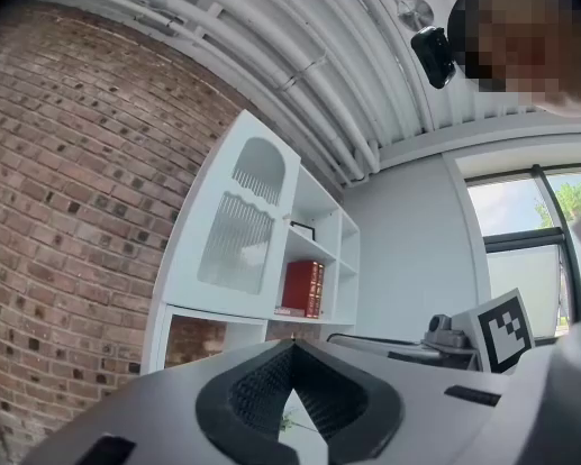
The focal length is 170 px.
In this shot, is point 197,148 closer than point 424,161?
Yes

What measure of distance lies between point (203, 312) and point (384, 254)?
51.63 inches

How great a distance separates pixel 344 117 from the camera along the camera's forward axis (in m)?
1.026

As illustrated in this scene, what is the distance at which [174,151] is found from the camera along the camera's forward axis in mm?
635

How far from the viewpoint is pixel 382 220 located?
1.373 metres

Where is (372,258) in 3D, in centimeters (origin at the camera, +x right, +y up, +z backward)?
(67.1, -20.5, -129.1)

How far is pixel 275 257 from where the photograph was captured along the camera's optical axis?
51.3 cm

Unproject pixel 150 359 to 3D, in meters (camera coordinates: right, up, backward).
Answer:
(-0.292, -0.252, -0.228)

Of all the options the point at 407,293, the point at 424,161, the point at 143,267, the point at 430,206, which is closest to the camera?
the point at 143,267

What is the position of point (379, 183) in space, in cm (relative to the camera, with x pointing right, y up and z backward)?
(86.3, 49.5, -154.6)

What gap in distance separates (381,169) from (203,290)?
1.808 metres

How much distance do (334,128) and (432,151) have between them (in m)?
0.919

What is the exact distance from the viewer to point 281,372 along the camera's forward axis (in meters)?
0.083

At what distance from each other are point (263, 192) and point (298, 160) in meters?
0.272

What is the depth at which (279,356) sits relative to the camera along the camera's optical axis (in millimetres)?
85

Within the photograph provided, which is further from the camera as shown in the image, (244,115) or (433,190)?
(433,190)

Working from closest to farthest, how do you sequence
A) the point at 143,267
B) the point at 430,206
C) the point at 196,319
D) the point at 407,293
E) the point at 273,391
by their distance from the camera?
1. the point at 273,391
2. the point at 143,267
3. the point at 196,319
4. the point at 407,293
5. the point at 430,206

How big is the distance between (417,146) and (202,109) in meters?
1.712

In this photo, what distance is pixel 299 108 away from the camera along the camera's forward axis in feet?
3.494

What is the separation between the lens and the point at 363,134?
1.494 m

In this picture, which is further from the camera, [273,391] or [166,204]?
[166,204]

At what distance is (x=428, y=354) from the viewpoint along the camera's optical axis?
0.089m

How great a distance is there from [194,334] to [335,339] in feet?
2.145
